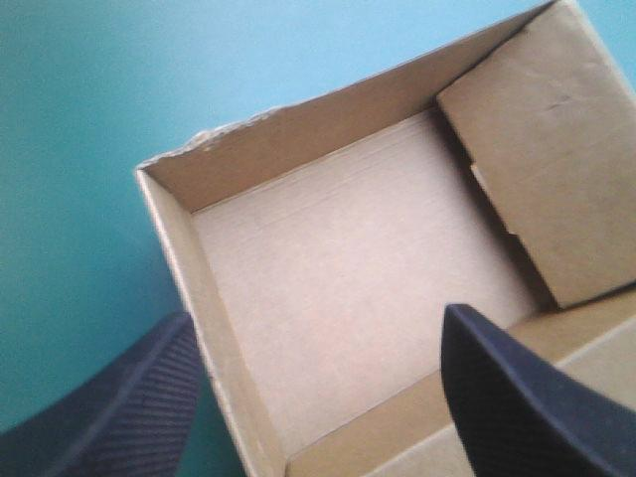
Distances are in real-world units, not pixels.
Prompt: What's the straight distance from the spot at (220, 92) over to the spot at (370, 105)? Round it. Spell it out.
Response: thirteen centimetres

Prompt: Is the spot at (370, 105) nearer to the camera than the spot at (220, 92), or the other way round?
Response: the spot at (370, 105)

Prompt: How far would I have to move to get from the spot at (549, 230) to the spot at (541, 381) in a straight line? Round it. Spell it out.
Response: twenty-seven centimetres

